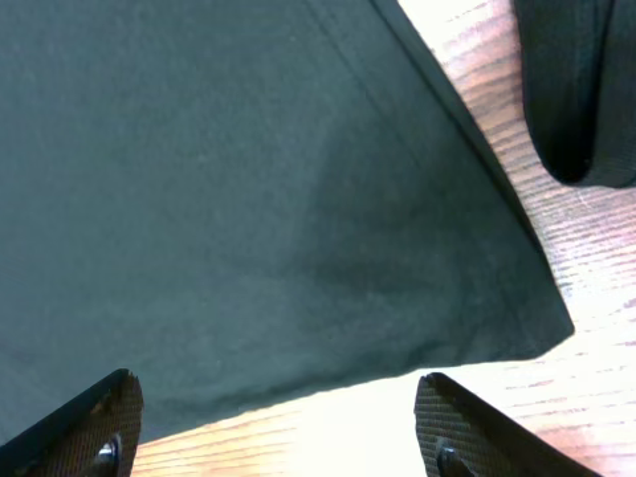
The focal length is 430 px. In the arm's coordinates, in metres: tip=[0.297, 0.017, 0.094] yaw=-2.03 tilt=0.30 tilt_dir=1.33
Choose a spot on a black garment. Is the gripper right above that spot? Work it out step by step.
Black garment: pixel (184, 194)
Spot straight below the gripper: (349, 208)
Error right in the picture ≈ -0.080 m
Error up in the picture ≈ -0.004 m
Picture right, in the arm's axes = (cos(yaw), sin(yaw)) = (cos(-2.03), sin(-2.03)) = (-0.443, -0.896)
Picture up, in the arm's axes = (-sin(yaw), cos(yaw)) = (0.896, -0.443)
Move = error right · picture right + error up · picture up = -0.080 · (-0.443, -0.896) + (-0.004) · (0.896, -0.443) = (0.032, 0.073) m
Target = tip + move = (0.297, 0.017) + (0.032, 0.073) = (0.329, 0.090) m
Distance to move = √(0.032² + 0.073²) = 0.080 m
Lined up (within 0.02 m)? 0.080 ≥ 0.02, so no
